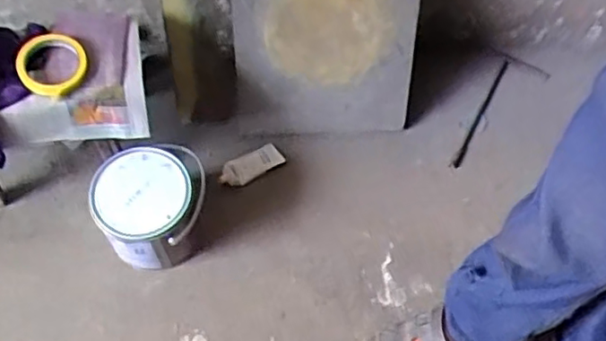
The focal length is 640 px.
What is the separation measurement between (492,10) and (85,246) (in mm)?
869

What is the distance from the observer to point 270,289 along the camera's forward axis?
3.489ft

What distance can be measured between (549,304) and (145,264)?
62.8cm

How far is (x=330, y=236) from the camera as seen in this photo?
3.771ft

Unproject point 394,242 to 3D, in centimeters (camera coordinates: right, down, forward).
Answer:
(16.5, 12.9, 114.2)

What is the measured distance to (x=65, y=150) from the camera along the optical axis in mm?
1086

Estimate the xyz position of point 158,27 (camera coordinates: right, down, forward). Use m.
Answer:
(-0.279, -0.276, 1.230)

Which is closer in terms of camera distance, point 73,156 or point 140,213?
point 140,213

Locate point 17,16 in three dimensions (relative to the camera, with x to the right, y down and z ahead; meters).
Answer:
(-0.478, -0.257, 1.067)

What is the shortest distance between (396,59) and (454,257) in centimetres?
36.2

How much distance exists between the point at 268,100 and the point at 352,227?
0.901ft

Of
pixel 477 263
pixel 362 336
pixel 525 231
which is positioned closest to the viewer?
pixel 525 231

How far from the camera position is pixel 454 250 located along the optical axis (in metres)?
1.125

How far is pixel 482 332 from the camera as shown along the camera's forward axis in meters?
0.927

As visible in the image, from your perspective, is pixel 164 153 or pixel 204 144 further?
pixel 204 144

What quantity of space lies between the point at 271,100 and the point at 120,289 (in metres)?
0.408

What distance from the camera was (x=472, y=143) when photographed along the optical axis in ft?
4.133

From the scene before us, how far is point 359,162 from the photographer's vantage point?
3.961ft

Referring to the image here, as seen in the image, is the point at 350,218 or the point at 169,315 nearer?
the point at 169,315

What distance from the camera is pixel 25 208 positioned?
1.124m

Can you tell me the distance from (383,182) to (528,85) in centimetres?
38.9

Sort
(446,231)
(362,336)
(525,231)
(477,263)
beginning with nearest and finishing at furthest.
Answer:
(525,231), (477,263), (362,336), (446,231)

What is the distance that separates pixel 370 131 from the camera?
1186 mm
